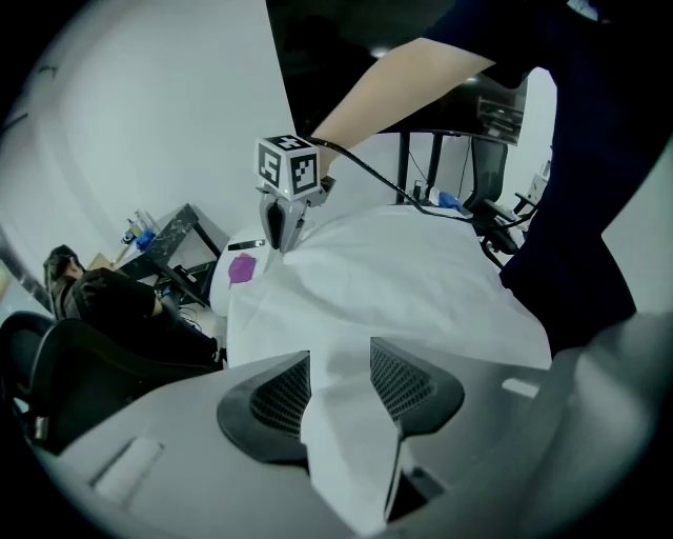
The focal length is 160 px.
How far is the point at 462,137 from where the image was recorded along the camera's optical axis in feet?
2.18

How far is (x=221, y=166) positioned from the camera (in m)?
0.73

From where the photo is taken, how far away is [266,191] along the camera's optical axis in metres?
0.23

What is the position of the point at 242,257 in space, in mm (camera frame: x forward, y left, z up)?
(852, 569, 45)

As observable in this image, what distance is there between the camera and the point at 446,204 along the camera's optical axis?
0.71 m

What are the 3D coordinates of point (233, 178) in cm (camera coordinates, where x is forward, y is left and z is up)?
(80.1, 64.5, 53.3)

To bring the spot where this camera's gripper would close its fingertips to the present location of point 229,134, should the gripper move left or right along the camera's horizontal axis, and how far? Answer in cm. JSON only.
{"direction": "left", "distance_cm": 60.2}

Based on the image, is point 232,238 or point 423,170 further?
point 232,238

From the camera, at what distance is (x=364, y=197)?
102.4 cm

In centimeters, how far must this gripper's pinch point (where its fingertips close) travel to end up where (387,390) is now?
4.5

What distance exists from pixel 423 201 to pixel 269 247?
2.912 feet

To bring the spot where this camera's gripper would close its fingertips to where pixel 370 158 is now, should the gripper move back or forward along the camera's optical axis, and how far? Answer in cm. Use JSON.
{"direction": "forward", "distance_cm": 73.0}

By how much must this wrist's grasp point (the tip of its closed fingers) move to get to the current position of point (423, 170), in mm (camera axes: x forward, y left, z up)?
(659, -476, 600)

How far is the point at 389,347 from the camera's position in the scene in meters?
0.09

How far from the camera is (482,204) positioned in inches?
33.71

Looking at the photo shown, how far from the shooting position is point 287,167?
0.17 m

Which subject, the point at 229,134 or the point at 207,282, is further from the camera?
the point at 207,282

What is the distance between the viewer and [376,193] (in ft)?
3.31

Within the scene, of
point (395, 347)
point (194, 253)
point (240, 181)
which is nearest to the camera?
point (395, 347)

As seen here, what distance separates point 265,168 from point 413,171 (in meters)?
0.88

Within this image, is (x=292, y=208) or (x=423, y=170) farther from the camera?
(x=423, y=170)

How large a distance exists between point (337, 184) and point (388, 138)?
41.9cm

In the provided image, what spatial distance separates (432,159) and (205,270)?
1731 mm

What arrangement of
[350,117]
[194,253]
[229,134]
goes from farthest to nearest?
[194,253]
[229,134]
[350,117]

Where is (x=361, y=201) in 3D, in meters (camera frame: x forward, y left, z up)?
(1.044, -0.154, 0.438)

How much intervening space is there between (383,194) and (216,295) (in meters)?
1.23

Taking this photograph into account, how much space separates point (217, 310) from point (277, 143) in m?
0.89
